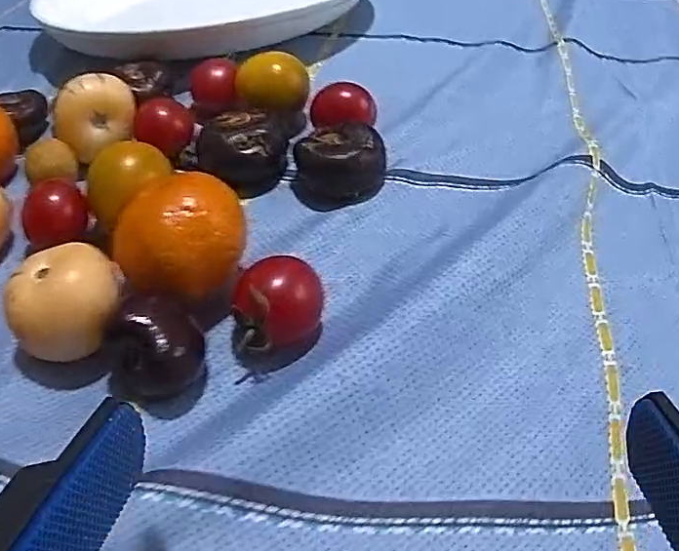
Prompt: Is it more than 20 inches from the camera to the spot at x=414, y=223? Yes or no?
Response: No.

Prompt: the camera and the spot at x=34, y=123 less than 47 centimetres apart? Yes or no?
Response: Yes.

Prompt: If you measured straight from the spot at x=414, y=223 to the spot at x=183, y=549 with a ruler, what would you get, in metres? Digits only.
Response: 0.154

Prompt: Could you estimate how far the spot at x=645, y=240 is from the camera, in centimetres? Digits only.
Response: 23.1

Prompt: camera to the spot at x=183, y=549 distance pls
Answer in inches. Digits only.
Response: 5.5

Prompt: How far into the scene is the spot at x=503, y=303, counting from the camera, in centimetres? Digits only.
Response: 20.5

